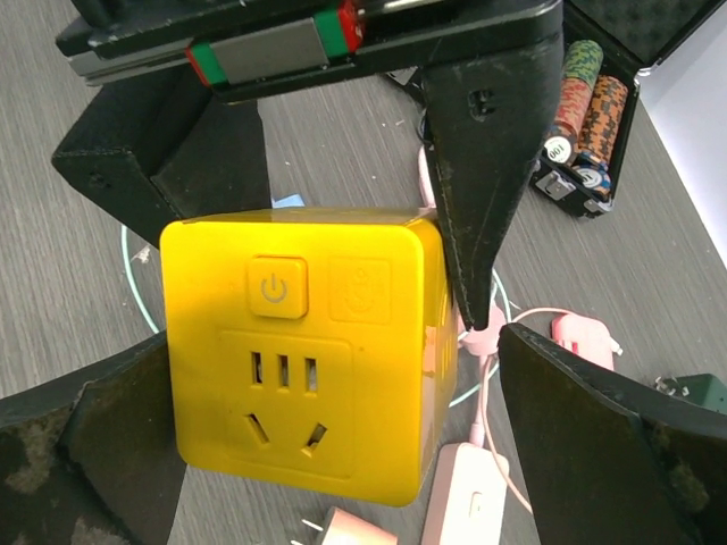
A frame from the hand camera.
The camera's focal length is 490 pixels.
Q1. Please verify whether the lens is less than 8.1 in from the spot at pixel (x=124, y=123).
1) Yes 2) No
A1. 1)

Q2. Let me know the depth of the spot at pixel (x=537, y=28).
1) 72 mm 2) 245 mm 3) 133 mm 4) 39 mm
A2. 1)

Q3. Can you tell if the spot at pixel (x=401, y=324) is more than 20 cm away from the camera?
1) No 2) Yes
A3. 1)

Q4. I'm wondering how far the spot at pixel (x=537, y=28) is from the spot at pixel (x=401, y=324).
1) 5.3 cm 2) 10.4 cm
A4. 1)

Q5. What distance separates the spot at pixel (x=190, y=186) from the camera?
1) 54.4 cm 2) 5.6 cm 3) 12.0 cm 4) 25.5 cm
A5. 3)

